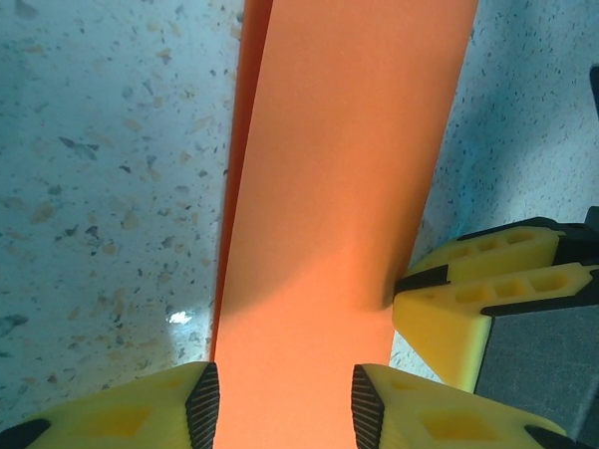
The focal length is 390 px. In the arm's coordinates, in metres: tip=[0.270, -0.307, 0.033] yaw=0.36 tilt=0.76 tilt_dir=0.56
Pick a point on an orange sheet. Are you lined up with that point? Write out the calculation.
Orange sheet: pixel (358, 77)
Where the gripper would land, going straight down: (230, 340)
Error right in the picture ≈ 0.049 m
Error up in the picture ≈ 0.070 m
Picture right, in the arm's axes = (cos(yaw), sin(yaw)) = (cos(0.36), sin(0.36)) = (0.936, 0.352)
Picture up, in the arm's axes = (-sin(yaw), cos(yaw)) = (-0.352, 0.936)
Move = error right × picture right + error up × picture up = 0.049 × (0.936, 0.352) + 0.070 × (-0.352, 0.936) = (0.021, 0.083) m
Target = tip + move = (0.270, -0.307) + (0.021, 0.083) = (0.291, -0.224) m
Length of the move = √(0.021² + 0.083²) = 0.086 m
Lined up (within 0.02 m)? 0.086 ≥ 0.02, so no
